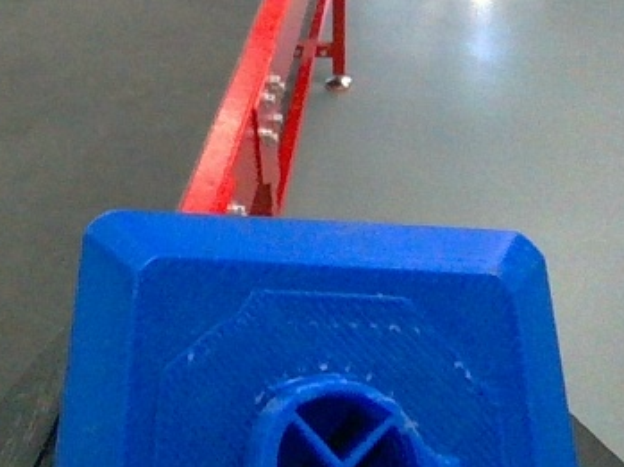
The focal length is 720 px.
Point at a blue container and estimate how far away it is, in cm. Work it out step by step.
Location: (299, 394)
Edge pixels: (67, 390), (564, 390)
Size in the image = 564 - 67 = 497 px
True size ≈ 4.5 cm
Distance from the camera = focal length * true size / size in the image = 720 * 4.5 / 497 = 6.5 cm
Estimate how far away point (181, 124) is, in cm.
71.4
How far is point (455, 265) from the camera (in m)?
0.07
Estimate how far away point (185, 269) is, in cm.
6.5
